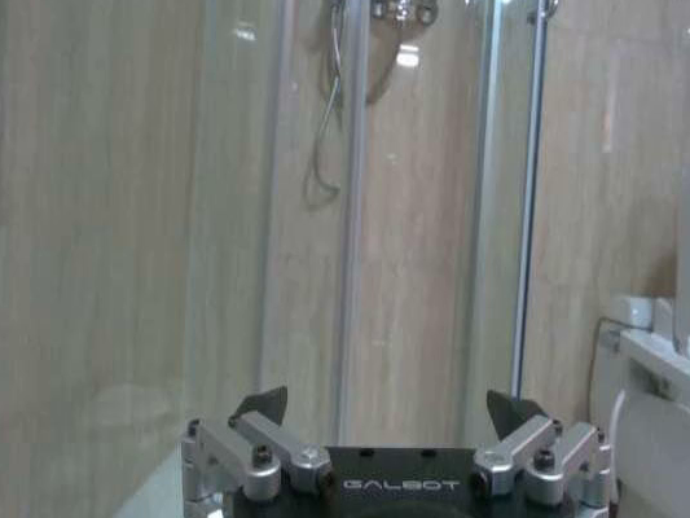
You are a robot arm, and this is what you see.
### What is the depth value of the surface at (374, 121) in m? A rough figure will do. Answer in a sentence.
That's 1.2 metres.

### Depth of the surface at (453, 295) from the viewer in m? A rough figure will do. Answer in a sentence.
Its depth is about 1.2 metres.

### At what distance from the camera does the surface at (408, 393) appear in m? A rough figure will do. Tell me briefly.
Roughly 1.2 metres.

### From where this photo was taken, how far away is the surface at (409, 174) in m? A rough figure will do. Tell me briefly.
Somewhere near 1.2 metres.

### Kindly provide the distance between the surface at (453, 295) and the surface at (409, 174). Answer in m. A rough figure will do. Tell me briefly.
Just about 0.3 metres.

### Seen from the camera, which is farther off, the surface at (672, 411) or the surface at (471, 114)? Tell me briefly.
Farther: the surface at (471, 114)

